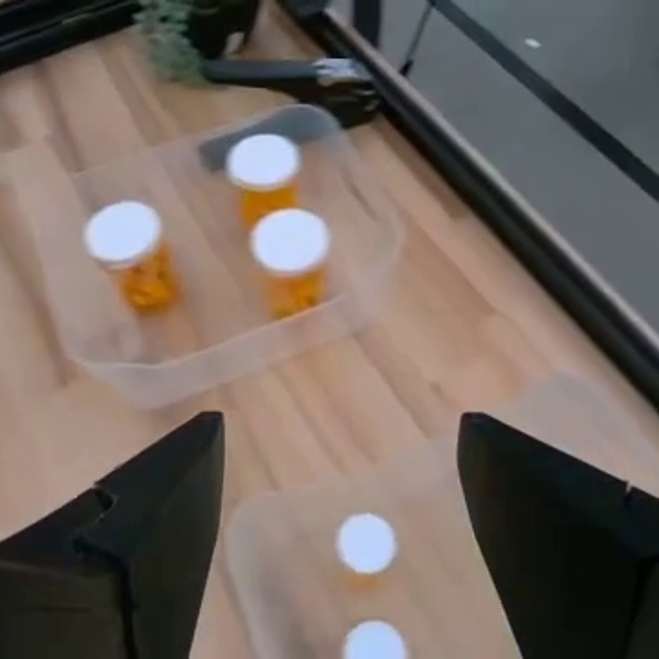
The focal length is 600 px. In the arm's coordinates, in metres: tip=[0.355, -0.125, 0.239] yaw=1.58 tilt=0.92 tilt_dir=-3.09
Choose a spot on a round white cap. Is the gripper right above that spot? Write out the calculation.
Round white cap: at (367, 546)
Spot straight below the gripper: (343, 611)
Error right in the picture ≈ 0.011 m
Error up in the picture ≈ 0.019 m
Picture right, in the arm's axes = (cos(yaw), sin(yaw)) = (cos(1.58), sin(1.58)) = (-0.009, 1.000)
Picture up, in the arm's axes = (-sin(yaw), cos(yaw)) = (-1.000, -0.009)
Move = error right × picture right + error up × picture up = 0.011 × (-0.009, 1.000) + 0.019 × (-1.000, -0.009) = (-0.019, 0.011) m
Goal = tip + move = (0.355, -0.125) + (-0.019, 0.011) = (0.336, -0.114) m
Length of the move = √((-0.019)² + 0.011²) = 0.022 m
Lined up (within 0.02 m)? 0.022 ≥ 0.02, so no
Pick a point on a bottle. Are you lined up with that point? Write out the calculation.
Bottle: at (123, 229)
Spot straight below the gripper: (343, 611)
Error right in the picture ≈ -0.124 m
Error up in the picture ≈ 0.200 m
Picture right, in the arm's axes = (cos(yaw), sin(yaw)) = (cos(1.58), sin(1.58)) = (-0.009, 1.000)
Picture up, in the arm's axes = (-sin(yaw), cos(yaw)) = (-1.000, -0.009)
Move = error right × picture right + error up × picture up = -0.124 × (-0.009, 1.000) + 0.200 × (-1.000, -0.009) = (-0.199, -0.126) m
Goal = tip + move = (0.355, -0.125) + (-0.199, -0.126) = (0.156, -0.251) m
Length of the move = √((-0.199)² + (-0.126)²) = 0.236 m
Lined up (within 0.02 m)? 0.236 ≥ 0.02, so no
